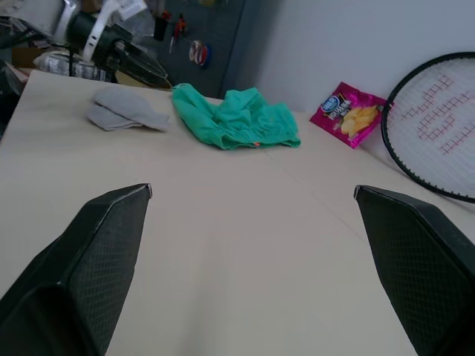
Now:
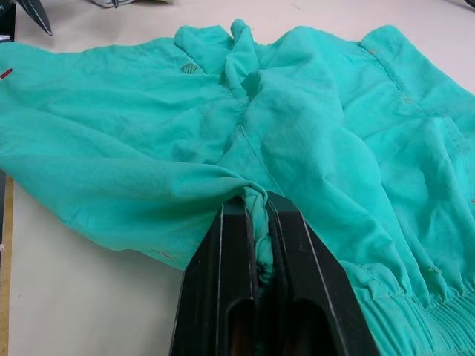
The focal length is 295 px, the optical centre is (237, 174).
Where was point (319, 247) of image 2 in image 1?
on the gripper
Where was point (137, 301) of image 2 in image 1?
out of view
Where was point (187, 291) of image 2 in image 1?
on the gripper
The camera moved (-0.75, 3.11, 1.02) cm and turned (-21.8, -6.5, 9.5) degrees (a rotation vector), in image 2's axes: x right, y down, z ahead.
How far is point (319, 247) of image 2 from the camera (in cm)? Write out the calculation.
Match in image 1: it moves with the camera, so can't triangulate
Depth ≈ 6.6 cm
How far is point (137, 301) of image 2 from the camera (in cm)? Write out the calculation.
Match in image 1: out of view, so can't triangulate
Depth ≈ 13.9 cm
